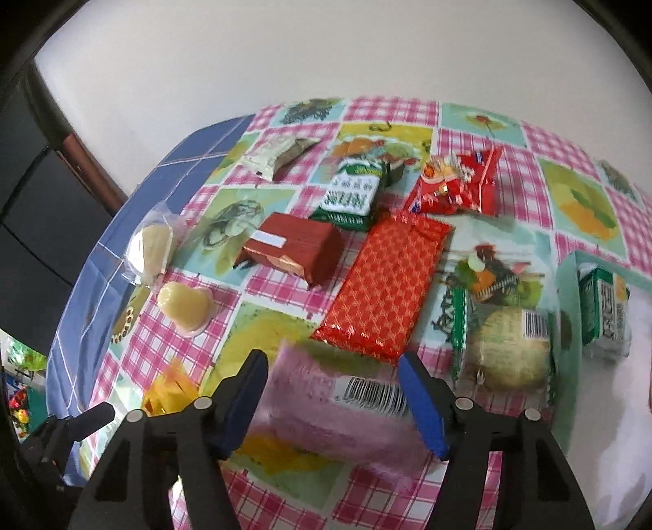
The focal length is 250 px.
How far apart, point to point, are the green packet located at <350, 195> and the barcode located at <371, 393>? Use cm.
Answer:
14.3
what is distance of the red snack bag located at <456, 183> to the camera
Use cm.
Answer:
14.9
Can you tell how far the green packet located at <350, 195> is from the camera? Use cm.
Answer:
18.5
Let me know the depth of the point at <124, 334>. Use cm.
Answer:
20.9
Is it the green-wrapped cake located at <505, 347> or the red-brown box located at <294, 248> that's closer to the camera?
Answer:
green-wrapped cake
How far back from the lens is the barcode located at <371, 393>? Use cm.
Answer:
10.6
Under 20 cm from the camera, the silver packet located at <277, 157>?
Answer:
no
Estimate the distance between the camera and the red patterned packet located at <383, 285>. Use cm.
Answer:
15.9
